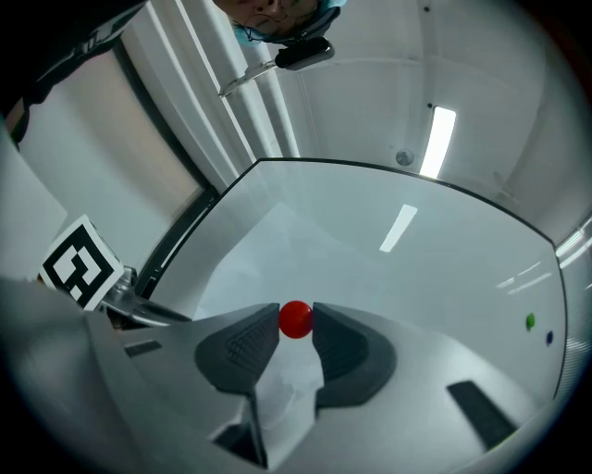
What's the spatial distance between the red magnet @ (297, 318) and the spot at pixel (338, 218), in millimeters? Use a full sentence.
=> The direct distance between the red magnet @ (297, 318) and the spot at pixel (338, 218) works out to 199 millimeters.
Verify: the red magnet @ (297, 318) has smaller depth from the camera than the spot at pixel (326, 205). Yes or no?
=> yes
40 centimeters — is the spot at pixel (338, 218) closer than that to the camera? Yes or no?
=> yes
